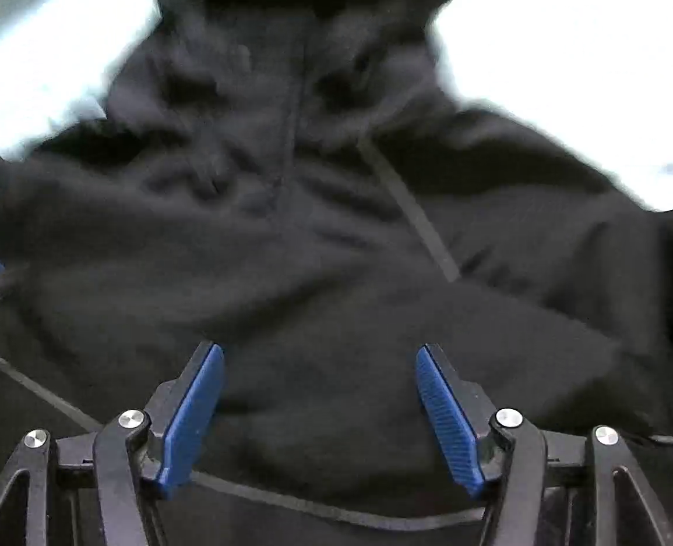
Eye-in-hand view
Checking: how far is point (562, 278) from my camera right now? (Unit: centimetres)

14.9 cm or so.

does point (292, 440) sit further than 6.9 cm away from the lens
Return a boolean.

True

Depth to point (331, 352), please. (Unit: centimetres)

Looks like 15.0 cm.

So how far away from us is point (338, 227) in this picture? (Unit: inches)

Close to 6.4 in.

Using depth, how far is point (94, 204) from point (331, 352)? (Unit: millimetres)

roughly 153 mm

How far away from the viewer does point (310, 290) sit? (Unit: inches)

About 6.2 in.

